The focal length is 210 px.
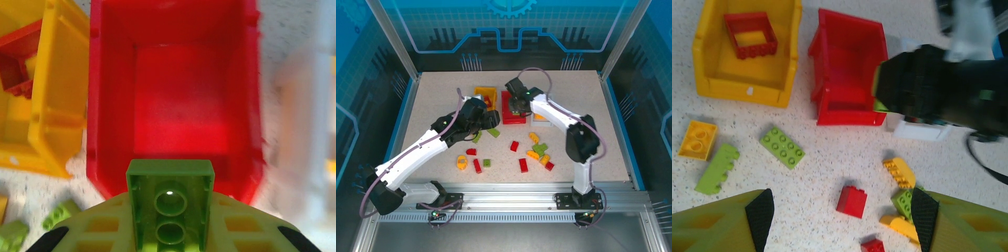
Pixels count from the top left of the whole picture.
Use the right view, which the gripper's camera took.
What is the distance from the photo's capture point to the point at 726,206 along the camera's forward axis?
7.2 cm

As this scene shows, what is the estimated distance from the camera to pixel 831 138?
1.167 feet

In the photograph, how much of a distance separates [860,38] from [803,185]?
281 mm

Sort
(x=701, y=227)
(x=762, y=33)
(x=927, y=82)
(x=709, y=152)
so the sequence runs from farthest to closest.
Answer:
(x=762, y=33) → (x=709, y=152) → (x=927, y=82) → (x=701, y=227)

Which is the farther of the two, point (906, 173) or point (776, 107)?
point (906, 173)

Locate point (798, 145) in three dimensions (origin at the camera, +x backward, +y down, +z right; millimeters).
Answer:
(-332, 32, -67)

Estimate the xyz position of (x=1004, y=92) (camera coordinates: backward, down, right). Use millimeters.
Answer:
(-134, -22, 109)

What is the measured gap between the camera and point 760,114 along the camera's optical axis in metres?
0.32

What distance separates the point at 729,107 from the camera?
1.004 feet

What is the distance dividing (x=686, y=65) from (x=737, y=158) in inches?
6.26

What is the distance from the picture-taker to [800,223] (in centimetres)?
30.3

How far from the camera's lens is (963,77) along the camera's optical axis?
159mm

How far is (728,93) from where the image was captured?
27.9cm

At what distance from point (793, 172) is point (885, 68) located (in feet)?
0.68

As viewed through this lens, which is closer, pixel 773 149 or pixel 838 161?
pixel 773 149

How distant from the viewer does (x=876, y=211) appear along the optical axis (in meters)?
0.35

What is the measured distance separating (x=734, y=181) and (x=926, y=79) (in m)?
0.27
